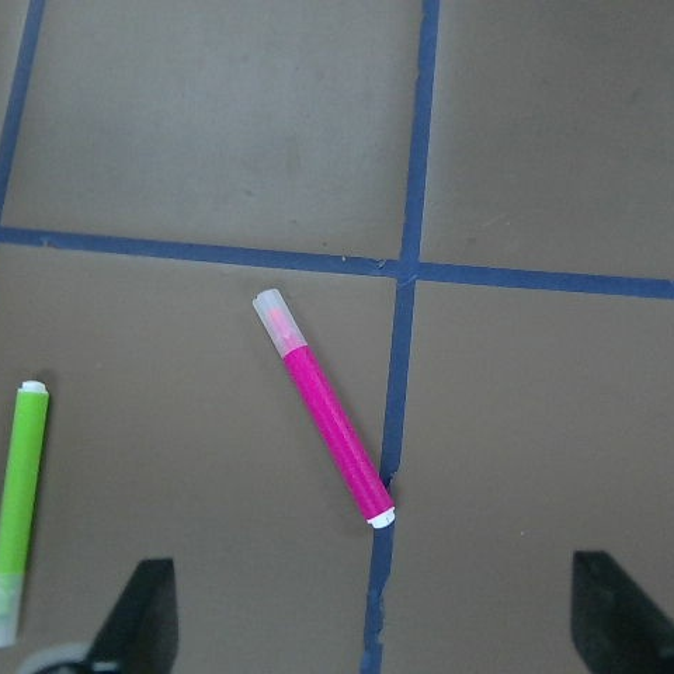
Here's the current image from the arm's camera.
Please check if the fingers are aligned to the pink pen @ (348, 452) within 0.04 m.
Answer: Yes.
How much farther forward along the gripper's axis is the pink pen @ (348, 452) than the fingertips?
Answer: ~0.161 m.
